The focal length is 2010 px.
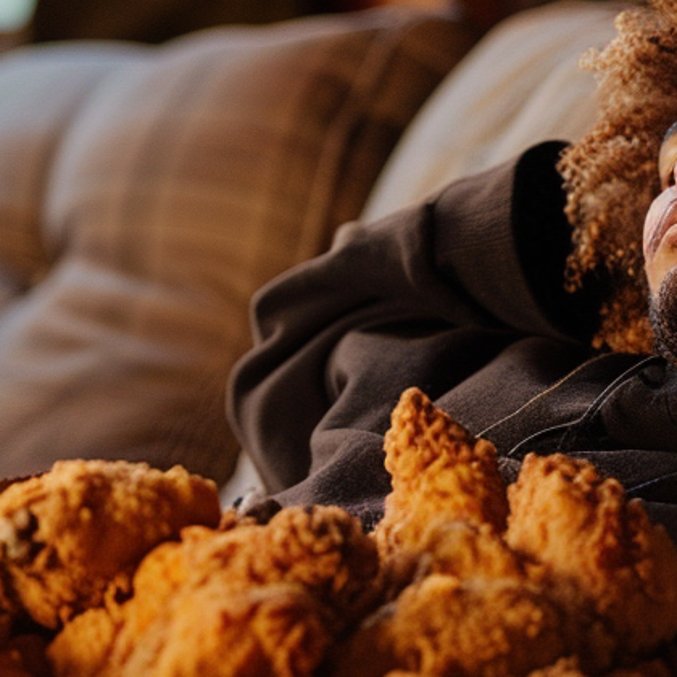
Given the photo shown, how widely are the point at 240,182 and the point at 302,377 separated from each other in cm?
63

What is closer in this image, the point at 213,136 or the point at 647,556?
the point at 647,556

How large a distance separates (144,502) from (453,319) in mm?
710

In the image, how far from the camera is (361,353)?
1.67 meters

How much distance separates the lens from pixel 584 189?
1645 mm

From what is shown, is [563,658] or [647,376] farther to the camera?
[647,376]

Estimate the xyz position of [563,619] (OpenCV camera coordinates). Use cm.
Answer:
(10, 13, 93)

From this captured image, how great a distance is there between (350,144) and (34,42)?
4.57ft

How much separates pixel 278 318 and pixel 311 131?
0.56 metres

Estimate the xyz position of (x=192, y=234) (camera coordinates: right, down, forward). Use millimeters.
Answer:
(-171, -122, 2346)

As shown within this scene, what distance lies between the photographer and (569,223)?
1666mm

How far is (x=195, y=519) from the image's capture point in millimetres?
1023

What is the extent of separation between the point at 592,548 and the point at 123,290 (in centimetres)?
151

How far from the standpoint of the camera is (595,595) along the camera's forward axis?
0.94 metres

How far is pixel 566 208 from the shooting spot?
164 cm

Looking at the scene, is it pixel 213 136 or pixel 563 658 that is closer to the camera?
pixel 563 658

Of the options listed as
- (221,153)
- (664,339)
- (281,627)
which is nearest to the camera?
(281,627)

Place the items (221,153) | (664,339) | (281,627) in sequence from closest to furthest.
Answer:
(281,627) → (664,339) → (221,153)

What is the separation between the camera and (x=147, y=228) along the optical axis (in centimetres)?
239

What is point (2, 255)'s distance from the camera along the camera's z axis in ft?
8.67

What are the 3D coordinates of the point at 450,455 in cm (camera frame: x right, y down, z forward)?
(6, 6, 106)

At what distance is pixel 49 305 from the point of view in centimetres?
247

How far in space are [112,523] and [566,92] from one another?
0.99 metres
